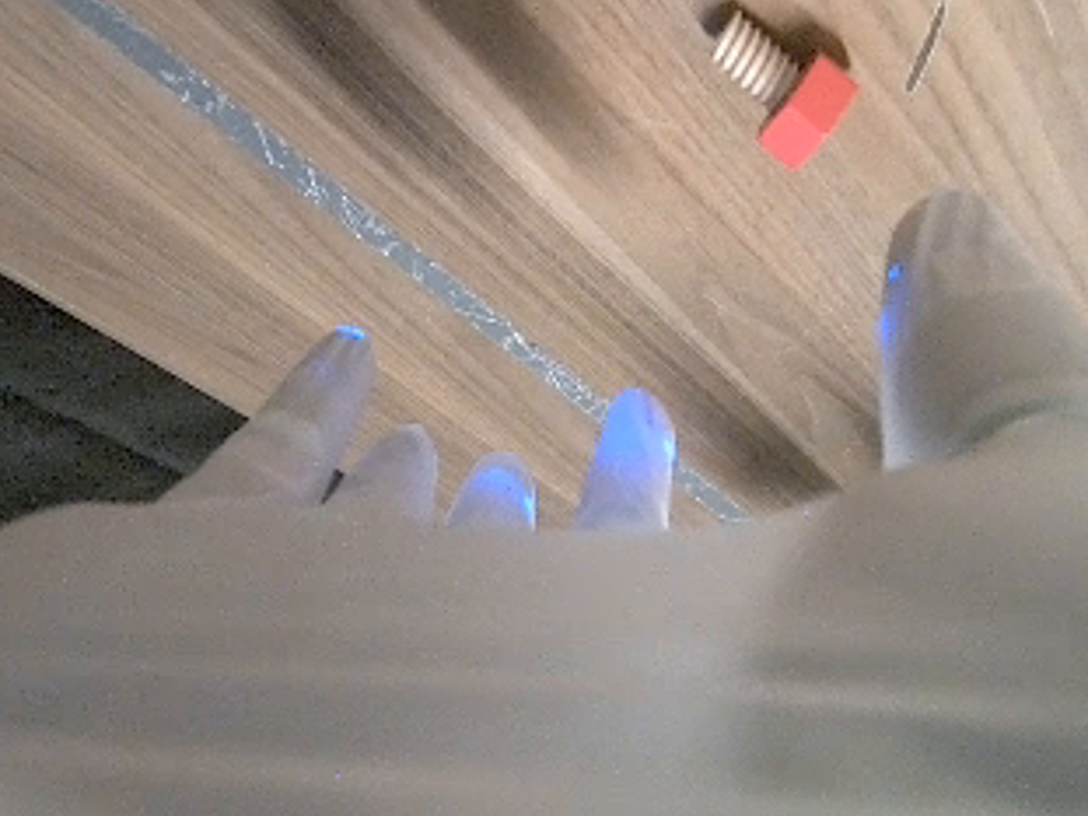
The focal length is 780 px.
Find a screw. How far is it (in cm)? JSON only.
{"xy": [809, 89], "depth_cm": 18.0}
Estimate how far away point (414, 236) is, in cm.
29.9
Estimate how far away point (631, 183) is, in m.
0.244
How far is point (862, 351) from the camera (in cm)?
28.1
